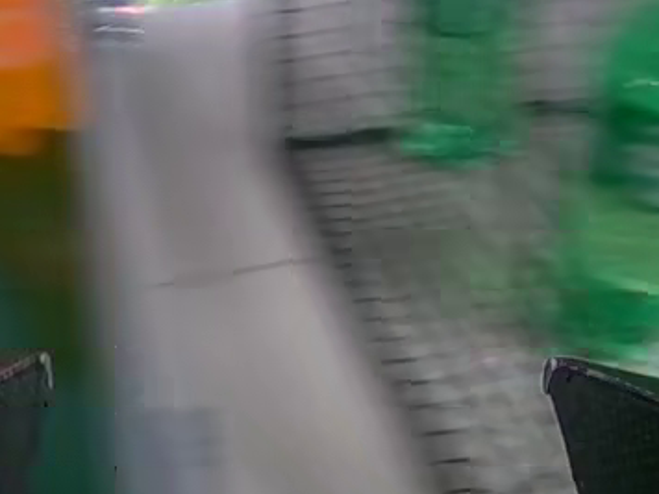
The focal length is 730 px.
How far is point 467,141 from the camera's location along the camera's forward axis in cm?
40.3

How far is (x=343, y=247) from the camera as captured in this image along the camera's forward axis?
0.345 meters

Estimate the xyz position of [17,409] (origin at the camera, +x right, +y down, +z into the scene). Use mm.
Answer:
(-38, 20, 83)

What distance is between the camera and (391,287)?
1.040ft

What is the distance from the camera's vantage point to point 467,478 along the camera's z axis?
0.760 feet

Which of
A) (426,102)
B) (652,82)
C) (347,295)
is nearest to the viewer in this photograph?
(652,82)

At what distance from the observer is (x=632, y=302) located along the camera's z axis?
26.7cm

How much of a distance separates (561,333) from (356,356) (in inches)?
3.13

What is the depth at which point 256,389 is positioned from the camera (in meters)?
0.263

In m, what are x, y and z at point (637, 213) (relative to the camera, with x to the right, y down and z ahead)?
(0.097, -0.010, 0.249)

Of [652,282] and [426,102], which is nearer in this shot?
[652,282]

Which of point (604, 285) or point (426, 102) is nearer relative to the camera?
point (604, 285)

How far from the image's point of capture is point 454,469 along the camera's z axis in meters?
0.234

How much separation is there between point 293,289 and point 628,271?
12.8 centimetres

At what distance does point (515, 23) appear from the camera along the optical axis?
0.367 m

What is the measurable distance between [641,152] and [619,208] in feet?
0.068

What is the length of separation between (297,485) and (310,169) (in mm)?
214

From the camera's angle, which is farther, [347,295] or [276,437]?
[347,295]

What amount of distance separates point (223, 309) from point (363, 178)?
0.131 meters

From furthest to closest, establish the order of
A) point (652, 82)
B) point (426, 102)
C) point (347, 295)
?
point (426, 102), point (347, 295), point (652, 82)

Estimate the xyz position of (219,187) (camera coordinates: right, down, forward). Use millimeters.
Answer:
(-58, -31, 382)

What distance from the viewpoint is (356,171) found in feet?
1.331

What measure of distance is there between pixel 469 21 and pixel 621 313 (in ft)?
0.543
